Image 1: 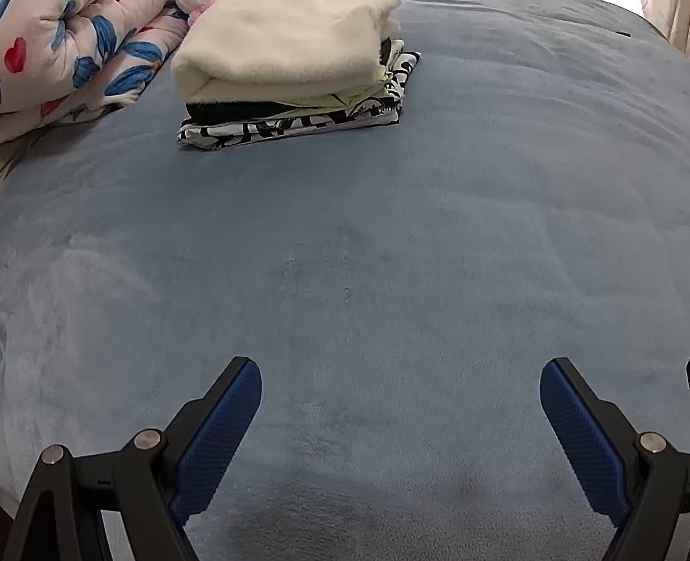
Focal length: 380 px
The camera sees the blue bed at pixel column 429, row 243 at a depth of 29.7 cm.
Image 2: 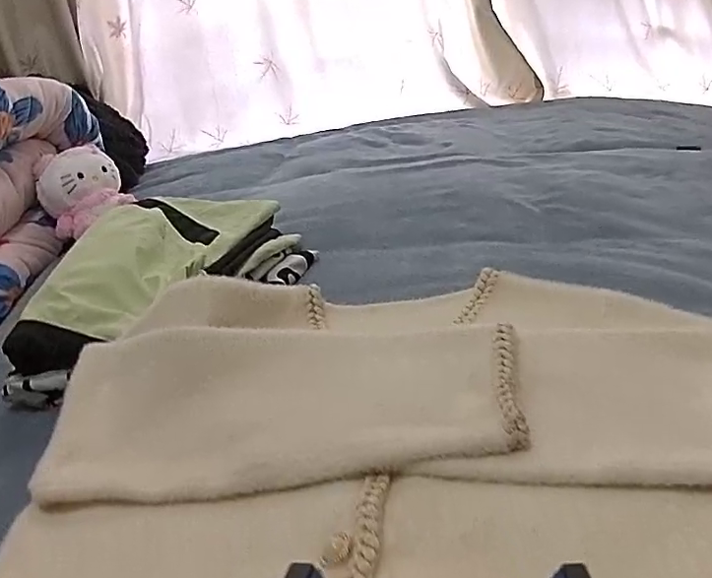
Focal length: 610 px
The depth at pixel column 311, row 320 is 59.2 cm.
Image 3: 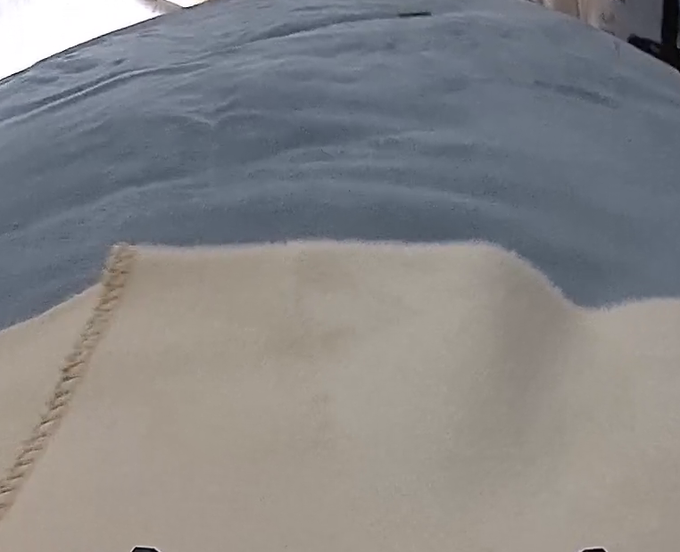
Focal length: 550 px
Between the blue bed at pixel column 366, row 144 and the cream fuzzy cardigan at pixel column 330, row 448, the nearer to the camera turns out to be the cream fuzzy cardigan.
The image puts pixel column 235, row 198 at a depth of 39.0 cm.
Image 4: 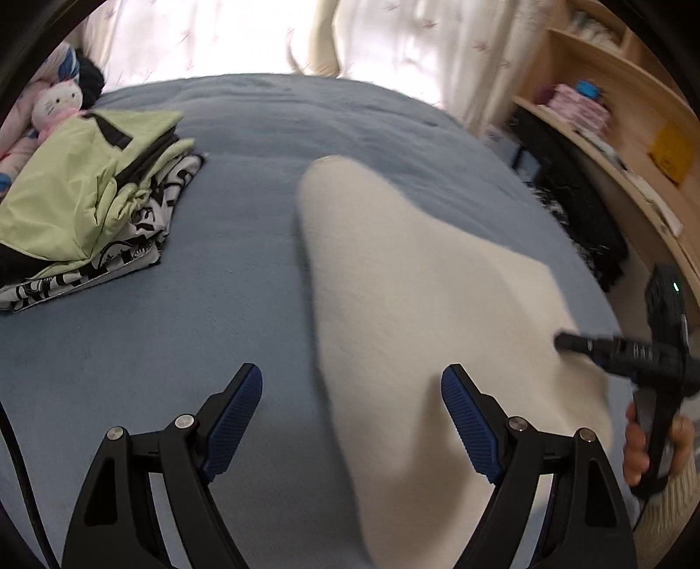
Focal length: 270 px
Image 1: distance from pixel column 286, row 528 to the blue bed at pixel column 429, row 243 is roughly 23.1 cm
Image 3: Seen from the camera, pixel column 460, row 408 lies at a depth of 21.8 cm.
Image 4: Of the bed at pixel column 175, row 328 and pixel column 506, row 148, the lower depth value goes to the bed at pixel column 175, row 328.
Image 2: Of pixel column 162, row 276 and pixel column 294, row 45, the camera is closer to pixel column 162, row 276.
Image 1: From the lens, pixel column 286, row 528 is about 18.5 cm away.
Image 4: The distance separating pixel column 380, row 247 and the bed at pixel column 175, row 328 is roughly 17.4 cm.
